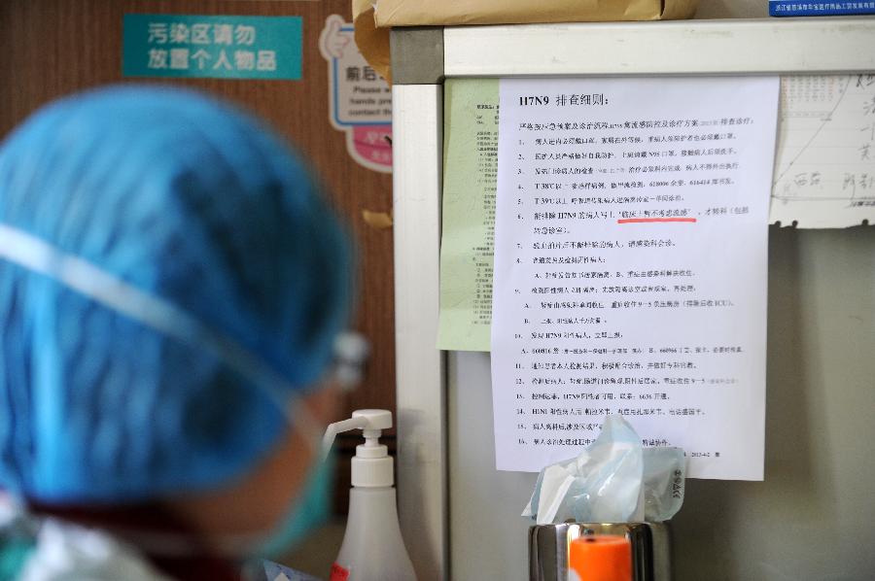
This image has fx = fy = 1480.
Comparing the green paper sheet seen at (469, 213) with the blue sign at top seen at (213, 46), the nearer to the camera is the green paper sheet.
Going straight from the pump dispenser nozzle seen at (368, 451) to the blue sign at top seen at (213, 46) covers 25.2 inches.
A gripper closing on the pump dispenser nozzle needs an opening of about 2.2 inches.
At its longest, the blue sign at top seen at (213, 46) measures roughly 7.7 inches.
